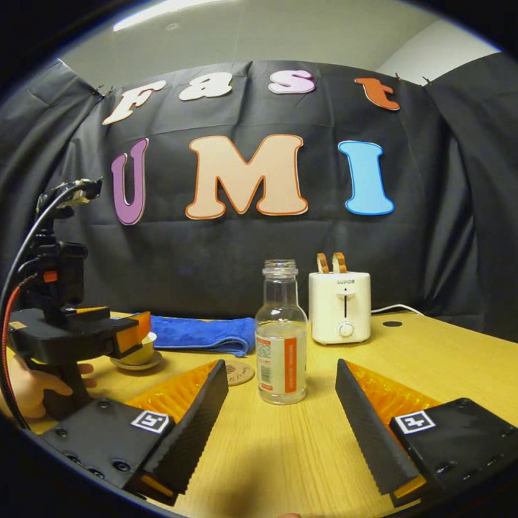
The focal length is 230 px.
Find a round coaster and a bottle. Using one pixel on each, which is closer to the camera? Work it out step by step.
Round coaster: pixel (239, 373), depth ≈ 36.5 cm
Bottle: pixel (280, 338), depth ≈ 25.4 cm
Compare the depths: 25.4 < 36.5
Closer to the camera: bottle
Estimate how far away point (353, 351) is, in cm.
45.7
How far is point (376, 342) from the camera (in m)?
0.496
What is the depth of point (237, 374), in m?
0.357
